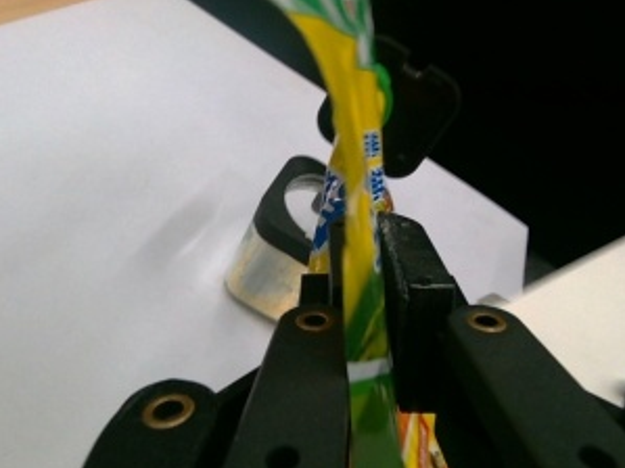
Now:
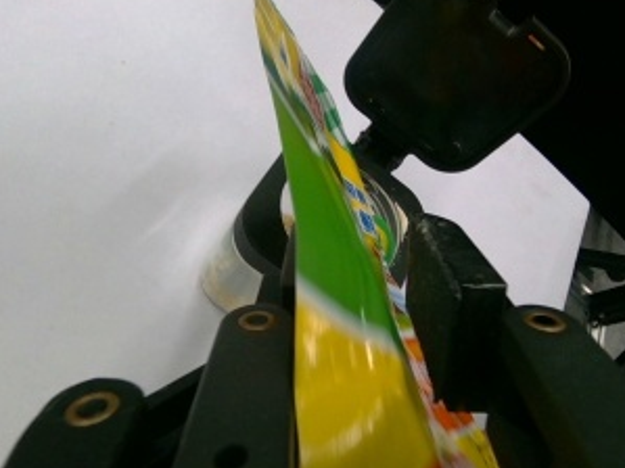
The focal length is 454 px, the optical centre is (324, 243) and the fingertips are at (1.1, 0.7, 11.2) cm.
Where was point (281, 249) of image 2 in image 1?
[300, 244]
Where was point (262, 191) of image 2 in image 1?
[269, 197]
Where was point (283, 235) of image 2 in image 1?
[296, 230]
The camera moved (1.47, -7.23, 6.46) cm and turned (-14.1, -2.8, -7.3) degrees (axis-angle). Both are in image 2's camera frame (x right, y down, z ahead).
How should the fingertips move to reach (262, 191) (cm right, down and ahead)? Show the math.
Match in image 1: (269, 197)
Lens distortion: small
With the camera's turn undone = (269, 197) rotated by (14.1, 2.8, 7.3) degrees = (303, 74)
Disparity in y = 74 - 191 = -117 px
Pixels from centre = 74 - 243 = -169 px
Depth = (focal length * move down - pixels from centre * move ahead) / disparity = (454 * (-7.23) - (-169) * 6.46) / (-117) = (-3282.42 - (-1091.74)) / (-117) = -2190.68 / (-117) = 18.7 cm
Right of the camera = (x - centre x) * depth / focal length = (262 - 324) * 18.7 / 454 = -2.6 cm
Down from the camera = (y - centre y) * depth / focal length = (191 - 243) * 18.7 / 454 = -2.1 cm
From the fingertips = (right, down, depth) - fingertips = (-2.6, -2.1, 18.7) - (1.1, 0.7, 11.2) = (-3.7, -2.8, 7.5) cm
Between the fingers? no
